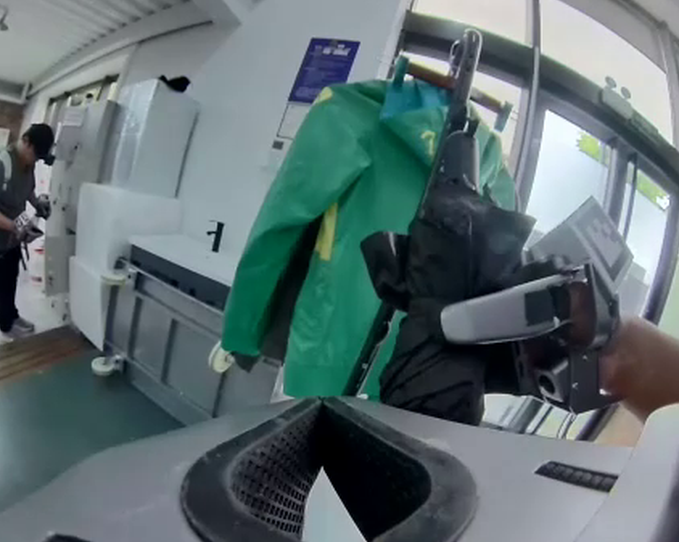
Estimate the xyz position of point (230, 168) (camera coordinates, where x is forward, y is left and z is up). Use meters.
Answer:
(1.327, 0.648, 0.635)

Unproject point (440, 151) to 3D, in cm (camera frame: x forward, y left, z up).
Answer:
(30.0, -13.6, 15.9)

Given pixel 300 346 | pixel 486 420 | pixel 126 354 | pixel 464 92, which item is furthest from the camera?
pixel 486 420

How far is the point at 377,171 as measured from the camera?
0.43 m

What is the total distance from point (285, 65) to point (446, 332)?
67.17 inches

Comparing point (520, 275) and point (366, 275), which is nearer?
point (520, 275)

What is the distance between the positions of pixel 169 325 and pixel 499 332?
4.216 ft

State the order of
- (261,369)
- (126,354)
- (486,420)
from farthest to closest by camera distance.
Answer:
(486,420), (126,354), (261,369)

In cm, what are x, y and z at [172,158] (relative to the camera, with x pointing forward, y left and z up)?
(130.6, 107.6, 76.0)

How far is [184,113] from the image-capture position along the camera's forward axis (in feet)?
4.05

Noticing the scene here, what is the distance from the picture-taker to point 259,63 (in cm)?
122.3

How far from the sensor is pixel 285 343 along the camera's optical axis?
1.653ft

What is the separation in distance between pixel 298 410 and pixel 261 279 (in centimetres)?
36.2

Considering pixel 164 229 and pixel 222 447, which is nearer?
pixel 222 447

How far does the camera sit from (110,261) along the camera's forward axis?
1.01 meters

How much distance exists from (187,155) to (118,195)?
22.59 inches

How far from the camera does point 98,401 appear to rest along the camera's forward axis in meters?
0.82

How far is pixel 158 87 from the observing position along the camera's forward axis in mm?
1004

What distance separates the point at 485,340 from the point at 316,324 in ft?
1.10

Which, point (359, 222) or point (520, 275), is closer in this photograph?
point (520, 275)

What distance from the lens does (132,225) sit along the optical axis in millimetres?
1102

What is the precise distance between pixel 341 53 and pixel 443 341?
5.304ft

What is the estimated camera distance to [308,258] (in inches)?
17.98
